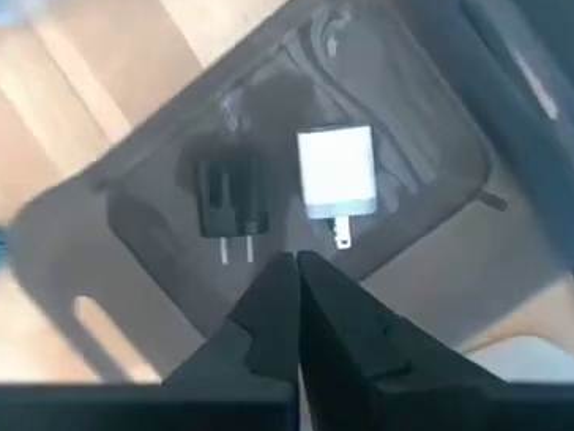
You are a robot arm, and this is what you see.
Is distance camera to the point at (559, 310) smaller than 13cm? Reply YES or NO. NO
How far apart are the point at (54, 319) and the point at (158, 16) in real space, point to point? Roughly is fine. The distance of the point at (54, 319) from the point at (158, 16) is about 17cm.
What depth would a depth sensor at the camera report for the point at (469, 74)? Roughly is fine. The point at (469, 74) is at a depth of 24cm.
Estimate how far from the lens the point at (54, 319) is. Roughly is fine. The point at (54, 319) lies at roughly 27cm from the camera.
